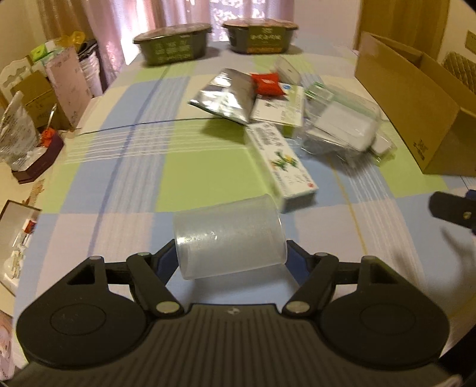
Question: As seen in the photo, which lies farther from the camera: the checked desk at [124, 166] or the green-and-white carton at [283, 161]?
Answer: the checked desk

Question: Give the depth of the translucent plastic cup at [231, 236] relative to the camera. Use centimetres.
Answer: 13.1 centimetres

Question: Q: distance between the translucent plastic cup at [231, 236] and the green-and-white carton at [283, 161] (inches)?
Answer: 5.1 inches

